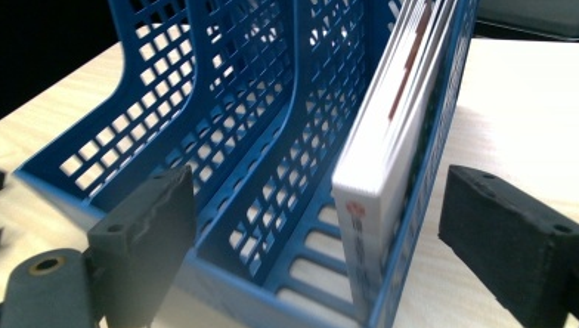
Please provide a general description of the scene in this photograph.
A blue plastic rack with perforated walls and several compartments stands on a light wooden surface. A white, slim item is stored upright in one of its compartments, and dark gripper fingers are visible on both sides of the picture.
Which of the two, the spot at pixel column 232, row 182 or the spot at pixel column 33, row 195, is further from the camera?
the spot at pixel column 33, row 195
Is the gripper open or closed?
The gripper is open.
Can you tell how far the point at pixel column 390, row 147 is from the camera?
0.12 m
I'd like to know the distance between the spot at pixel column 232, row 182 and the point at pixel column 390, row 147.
0.19 m
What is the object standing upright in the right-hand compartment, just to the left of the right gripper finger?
It is a slim, white, rectangular item that resembles a book or a stack of booklets.
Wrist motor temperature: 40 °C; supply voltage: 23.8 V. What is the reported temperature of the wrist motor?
The wrist motor temperature is reported as 40 °C.
